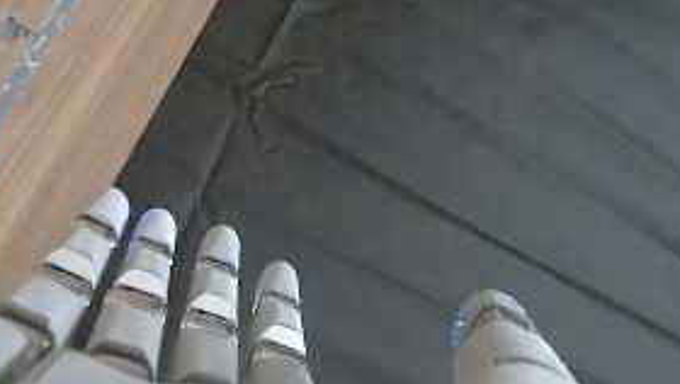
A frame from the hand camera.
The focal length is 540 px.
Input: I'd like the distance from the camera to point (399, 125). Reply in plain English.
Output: The z-distance from the camera to point (399, 125) is 24.7 inches.
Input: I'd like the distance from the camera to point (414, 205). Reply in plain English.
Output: The z-distance from the camera to point (414, 205) is 23.9 inches.
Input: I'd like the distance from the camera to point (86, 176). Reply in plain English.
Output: The z-distance from the camera to point (86, 176) is 16.6 inches.
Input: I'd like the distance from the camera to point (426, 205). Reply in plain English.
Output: The z-distance from the camera to point (426, 205) is 24.1 inches.
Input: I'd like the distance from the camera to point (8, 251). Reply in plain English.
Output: The z-distance from the camera to point (8, 251) is 12.9 inches.
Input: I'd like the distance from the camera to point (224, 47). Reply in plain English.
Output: The z-distance from the camera to point (224, 47) is 23.3 inches.
